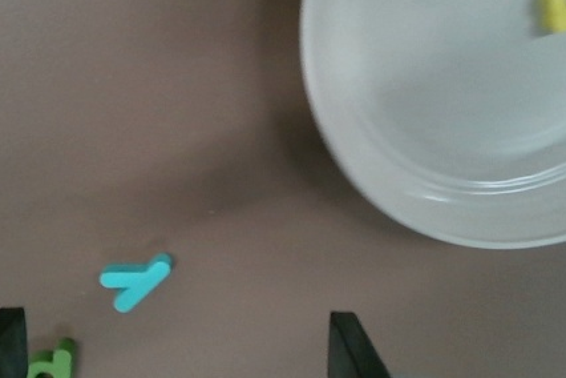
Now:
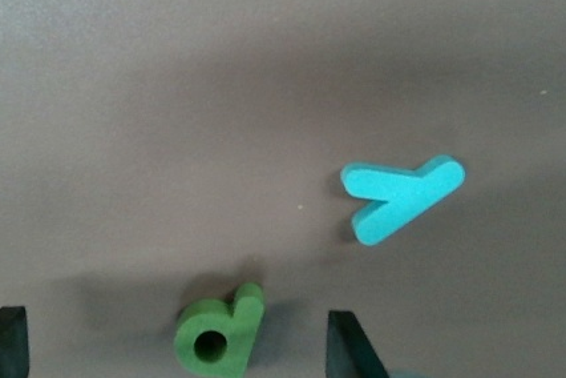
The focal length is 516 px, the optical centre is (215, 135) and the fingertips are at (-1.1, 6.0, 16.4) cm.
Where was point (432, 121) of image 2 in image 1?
[149, 237]
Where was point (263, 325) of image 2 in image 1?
[77, 361]
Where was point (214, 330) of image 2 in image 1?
[44, 371]
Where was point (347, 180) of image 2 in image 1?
[102, 279]
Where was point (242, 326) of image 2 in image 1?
[60, 367]
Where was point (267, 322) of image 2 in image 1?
[79, 359]
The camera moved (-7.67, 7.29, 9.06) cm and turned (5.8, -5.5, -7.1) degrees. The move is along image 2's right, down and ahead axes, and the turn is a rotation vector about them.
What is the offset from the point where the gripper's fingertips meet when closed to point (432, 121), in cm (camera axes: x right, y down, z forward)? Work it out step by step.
Match in image 1: (149, 237)
Lens distortion: small
Without the rotation = (149, 237) rotated by (-5.8, 5.5, 7.1) degrees = (182, 285)
Shift in x = 182 − 432 = -250 px
Pixels from centre = 182 − 215 = -33 px
Depth = (focal length × move right − pixels from centre × move ahead) / shift = (516 × (-7.67) − (-33) × 9.06) / (-250) = (-3957.72 − (-298.98)) / (-250) = -3658.74 / (-250) = 14.6 cm
Right of the camera = (x − centre x) × depth / focal length = (432 − 215) × 14.6 / 516 = 6.1 cm
Down from the camera = (y − centre y) × depth / focal length = (121 − 135) × 14.6 / 516 = -0.4 cm
Offset = (right, down, depth) − fingertips = (6.1, -0.4, 14.6) − (-1.1, 6.0, 16.4) = (7.2, -6.4, -1.8) cm
Is that point where the fingertips would close? no
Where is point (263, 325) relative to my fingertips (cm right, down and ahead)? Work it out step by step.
Match in image 1: (77, 361)
Lens distortion: small
Without the rotation = (77, 361) rotated by (-5.8, 5.5, 7.1) degrees = (93, 403)
Shift in x = 93 − 263 = -170 px
Pixels from centre = 93 − 215 = -122 px
Depth = (focal length × move right − pixels from centre × move ahead) / shift = (516 × (-7.67) − (-122) × 9.06) / (-170) = (-3957.72 − (-1105.32)) / (-170) = -2852.4 / (-170) = 16.8 cm
Right of the camera = (x − centre x) × depth / focal length = (263 − 215) × 16.8 / 516 = 1.6 cm
Down from the camera = (y − centre y) × depth / focal length = (325 − 135) × 16.8 / 516 = 6.2 cm
Offset = (right, down, depth) − fingertips = (1.6, 6.2, 16.8) − (-1.1, 6.0, 16.4) = (2.7, 0.2, 0.4) cm
Is that point where the fingertips would close? maybe
